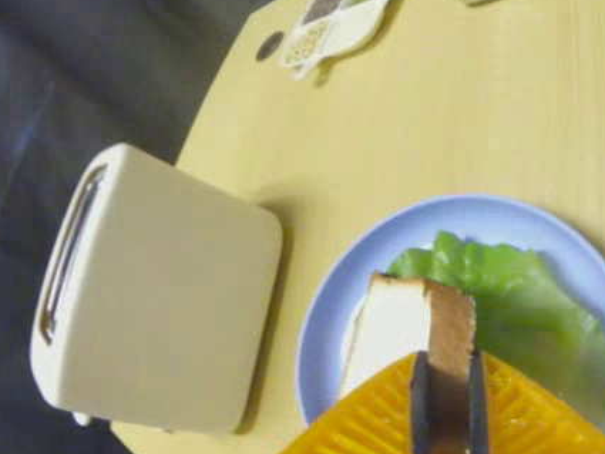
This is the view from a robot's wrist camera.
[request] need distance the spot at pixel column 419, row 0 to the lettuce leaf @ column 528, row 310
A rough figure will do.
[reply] 378 mm
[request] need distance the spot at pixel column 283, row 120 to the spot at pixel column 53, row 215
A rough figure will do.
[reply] 522 mm
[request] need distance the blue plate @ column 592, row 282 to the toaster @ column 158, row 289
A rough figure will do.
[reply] 267 mm
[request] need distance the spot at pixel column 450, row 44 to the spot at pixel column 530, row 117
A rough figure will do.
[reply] 130 mm
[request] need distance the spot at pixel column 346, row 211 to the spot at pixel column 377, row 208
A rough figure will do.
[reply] 31 mm
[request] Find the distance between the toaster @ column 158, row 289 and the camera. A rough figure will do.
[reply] 313 mm
